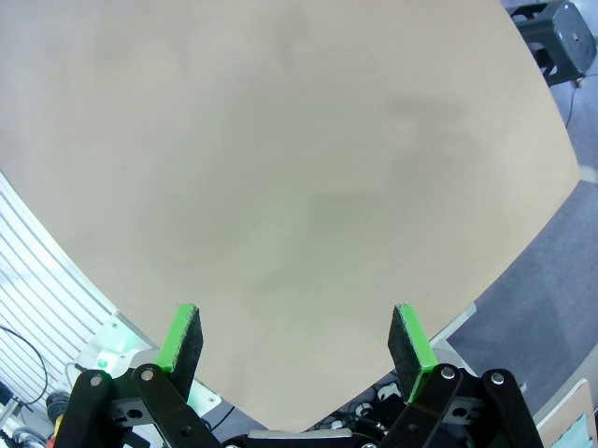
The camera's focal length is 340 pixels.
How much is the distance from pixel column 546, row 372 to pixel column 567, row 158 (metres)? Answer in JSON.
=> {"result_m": 2.194}
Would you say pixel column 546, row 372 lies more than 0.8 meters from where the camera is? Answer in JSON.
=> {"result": true}
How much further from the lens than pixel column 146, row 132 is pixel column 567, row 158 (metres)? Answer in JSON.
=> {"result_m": 0.084}
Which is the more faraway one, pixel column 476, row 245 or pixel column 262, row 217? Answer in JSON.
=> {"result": "pixel column 476, row 245"}
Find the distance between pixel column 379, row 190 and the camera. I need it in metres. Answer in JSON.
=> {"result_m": 0.350}
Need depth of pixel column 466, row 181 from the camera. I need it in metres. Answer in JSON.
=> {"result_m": 0.363}
